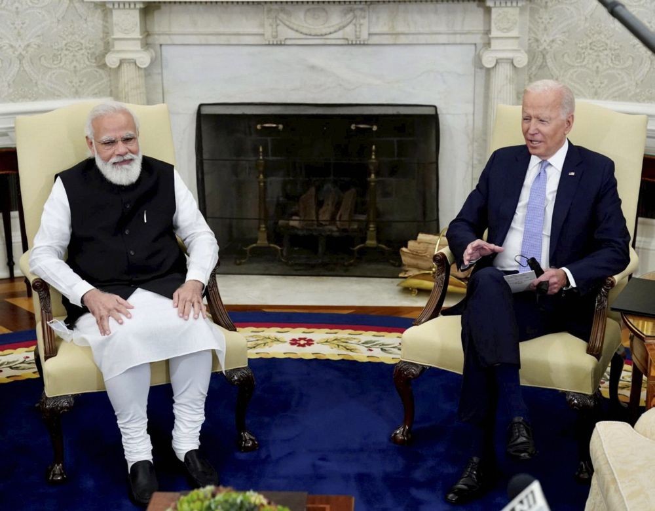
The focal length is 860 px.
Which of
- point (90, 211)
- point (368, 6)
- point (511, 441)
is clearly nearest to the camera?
point (511, 441)

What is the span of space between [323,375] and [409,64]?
2.01 meters

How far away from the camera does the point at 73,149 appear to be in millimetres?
3051

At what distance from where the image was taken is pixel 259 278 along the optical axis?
4824 mm

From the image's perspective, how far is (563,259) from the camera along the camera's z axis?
276 cm

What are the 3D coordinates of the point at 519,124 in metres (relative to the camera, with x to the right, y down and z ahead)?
(0.71, -0.48, 3.16)

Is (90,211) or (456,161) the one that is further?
(456,161)

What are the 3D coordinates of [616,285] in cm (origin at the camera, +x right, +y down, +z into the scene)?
(97, 10, 287)

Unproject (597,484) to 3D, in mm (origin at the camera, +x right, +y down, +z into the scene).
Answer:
(608, 515, 1929)

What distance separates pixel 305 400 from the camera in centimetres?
325

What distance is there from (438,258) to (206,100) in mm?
2377

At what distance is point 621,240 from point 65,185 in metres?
1.79

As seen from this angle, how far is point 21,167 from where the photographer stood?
297cm

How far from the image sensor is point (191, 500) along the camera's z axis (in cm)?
156

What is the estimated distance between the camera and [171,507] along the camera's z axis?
1.71 meters

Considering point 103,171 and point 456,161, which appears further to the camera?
point 456,161

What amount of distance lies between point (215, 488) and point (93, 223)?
141 cm

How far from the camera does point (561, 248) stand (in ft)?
9.05

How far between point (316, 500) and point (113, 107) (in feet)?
5.00

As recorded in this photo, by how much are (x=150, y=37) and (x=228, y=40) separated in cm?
44

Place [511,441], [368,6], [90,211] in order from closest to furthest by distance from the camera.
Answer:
[511,441]
[90,211]
[368,6]

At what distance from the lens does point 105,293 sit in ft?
8.83

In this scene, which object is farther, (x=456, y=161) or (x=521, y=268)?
(x=456, y=161)
